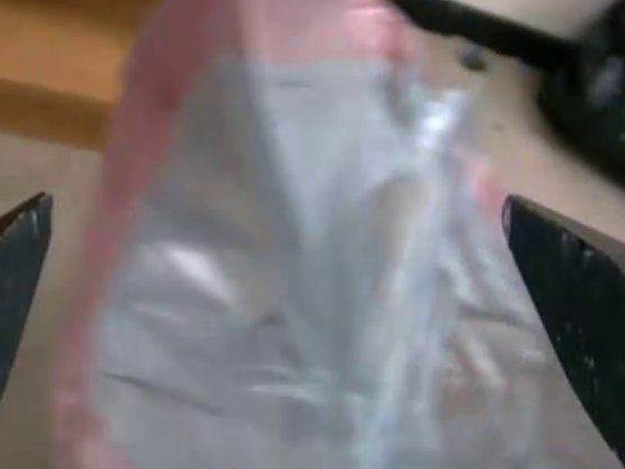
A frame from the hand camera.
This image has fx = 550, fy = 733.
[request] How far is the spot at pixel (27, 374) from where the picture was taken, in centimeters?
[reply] Close to 40.9 centimeters.
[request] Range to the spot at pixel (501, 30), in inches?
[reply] Somewhere near 38.0 inches.
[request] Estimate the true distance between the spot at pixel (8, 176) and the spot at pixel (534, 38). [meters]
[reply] Estimated: 0.865 meters.
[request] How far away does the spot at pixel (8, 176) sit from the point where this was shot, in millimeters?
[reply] Estimated at 469 millimeters.
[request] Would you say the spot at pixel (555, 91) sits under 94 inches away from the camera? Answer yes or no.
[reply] Yes.
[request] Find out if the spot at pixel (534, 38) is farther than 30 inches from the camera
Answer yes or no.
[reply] Yes.
